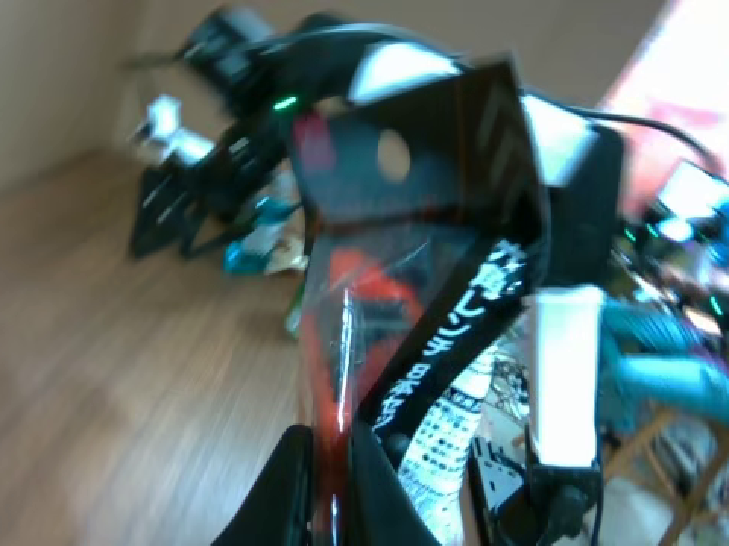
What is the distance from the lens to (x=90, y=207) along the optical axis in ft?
2.354

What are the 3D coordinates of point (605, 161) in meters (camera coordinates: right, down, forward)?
(0.176, -0.082, 0.373)

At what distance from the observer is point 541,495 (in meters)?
0.510

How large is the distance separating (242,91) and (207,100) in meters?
0.521

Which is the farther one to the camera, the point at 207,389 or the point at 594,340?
the point at 207,389

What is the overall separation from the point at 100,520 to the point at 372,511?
0.429m

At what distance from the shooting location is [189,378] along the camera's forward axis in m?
0.550

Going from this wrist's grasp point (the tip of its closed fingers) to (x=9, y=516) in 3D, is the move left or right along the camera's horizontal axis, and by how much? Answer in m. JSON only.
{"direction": "left", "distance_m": 0.266}

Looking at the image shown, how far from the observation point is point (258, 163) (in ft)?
1.424

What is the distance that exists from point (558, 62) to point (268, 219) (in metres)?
0.554

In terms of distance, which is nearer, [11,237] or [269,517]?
[269,517]

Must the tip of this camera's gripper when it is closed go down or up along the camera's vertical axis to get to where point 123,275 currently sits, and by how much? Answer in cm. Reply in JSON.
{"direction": "up", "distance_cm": 3.1}

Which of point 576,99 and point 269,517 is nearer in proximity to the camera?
point 269,517

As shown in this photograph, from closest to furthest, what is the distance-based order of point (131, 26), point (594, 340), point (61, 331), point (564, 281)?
point (564, 281) < point (594, 340) < point (61, 331) < point (131, 26)

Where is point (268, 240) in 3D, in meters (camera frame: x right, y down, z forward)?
(-0.149, -0.050, 0.751)

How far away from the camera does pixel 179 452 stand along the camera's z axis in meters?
0.469

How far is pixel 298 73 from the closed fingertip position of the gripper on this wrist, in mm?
355

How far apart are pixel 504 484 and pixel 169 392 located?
416 mm

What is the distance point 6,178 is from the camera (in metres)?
0.649

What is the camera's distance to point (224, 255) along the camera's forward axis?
777mm

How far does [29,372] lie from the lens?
0.458m

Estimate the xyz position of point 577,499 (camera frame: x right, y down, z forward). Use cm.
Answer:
(20.6, 22.1, 49.0)

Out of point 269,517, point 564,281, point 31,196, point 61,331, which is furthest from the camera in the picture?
point 31,196

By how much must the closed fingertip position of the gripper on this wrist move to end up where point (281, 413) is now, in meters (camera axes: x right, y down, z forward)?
(-0.091, 0.132, 0.481)

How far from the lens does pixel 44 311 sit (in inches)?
20.65

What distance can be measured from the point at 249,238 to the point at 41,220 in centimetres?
28.4

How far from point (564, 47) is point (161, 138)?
691 millimetres
